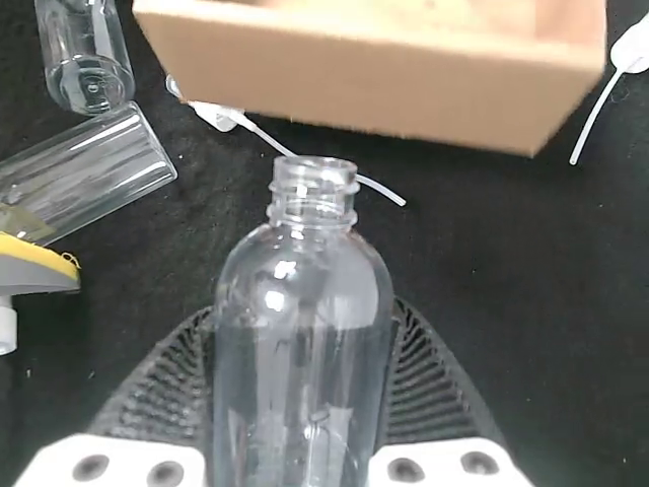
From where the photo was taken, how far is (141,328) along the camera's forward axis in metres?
0.211

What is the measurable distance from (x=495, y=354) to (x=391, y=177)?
0.320 feet

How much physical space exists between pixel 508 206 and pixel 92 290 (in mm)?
205

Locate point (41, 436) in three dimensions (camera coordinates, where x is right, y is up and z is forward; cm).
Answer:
(-11.9, -8.4, 19.7)

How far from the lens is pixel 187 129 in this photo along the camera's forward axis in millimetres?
245

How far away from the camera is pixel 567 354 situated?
207 mm

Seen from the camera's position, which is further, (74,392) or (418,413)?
(74,392)

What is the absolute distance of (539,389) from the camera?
0.202 metres

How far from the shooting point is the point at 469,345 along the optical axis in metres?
0.209

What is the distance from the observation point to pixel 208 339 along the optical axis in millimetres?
134

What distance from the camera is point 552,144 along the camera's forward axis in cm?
24.1

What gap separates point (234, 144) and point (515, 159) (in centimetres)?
14.6

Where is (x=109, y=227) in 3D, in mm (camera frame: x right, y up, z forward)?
(-103, 6, 227)

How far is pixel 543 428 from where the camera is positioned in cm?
19.7

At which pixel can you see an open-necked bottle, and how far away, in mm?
[304, 304], 122 mm

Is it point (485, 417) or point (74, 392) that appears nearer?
point (485, 417)

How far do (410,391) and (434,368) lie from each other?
10 mm

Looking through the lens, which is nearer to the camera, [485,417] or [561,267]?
[485,417]
